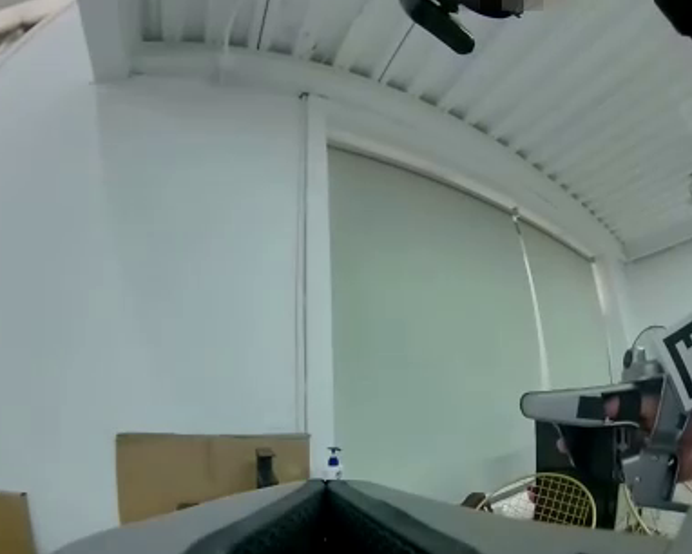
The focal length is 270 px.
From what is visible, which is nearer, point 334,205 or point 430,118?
point 334,205

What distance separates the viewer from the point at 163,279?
860mm

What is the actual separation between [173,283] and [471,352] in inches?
63.01

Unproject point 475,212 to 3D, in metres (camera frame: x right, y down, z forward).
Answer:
(1.008, -0.530, 2.109)

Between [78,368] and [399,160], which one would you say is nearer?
[78,368]

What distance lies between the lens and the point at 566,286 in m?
2.469

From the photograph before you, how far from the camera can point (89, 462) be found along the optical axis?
513mm

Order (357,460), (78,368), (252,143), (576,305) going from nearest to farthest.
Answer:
1. (78,368)
2. (357,460)
3. (252,143)
4. (576,305)

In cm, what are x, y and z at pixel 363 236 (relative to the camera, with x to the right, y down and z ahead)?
(9.4, -22.3, 151.8)

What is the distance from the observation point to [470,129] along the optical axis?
78.47 inches

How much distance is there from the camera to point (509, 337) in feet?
5.809

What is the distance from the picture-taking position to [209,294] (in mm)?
903

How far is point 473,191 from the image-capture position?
2.165m

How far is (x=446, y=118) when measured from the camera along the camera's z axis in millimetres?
1904

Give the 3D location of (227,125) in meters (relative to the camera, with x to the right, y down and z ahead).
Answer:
(-0.555, -0.765, 1.246)

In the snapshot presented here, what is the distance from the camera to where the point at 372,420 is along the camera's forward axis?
3.706 ft

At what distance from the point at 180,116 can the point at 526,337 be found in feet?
8.444

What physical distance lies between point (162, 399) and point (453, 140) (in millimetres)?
2341

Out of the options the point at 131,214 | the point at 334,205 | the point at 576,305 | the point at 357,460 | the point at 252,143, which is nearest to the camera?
the point at 131,214

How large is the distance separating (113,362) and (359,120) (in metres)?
1.812

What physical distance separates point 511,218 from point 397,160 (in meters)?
1.282

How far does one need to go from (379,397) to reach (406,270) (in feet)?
2.369

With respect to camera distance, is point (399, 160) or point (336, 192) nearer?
point (336, 192)
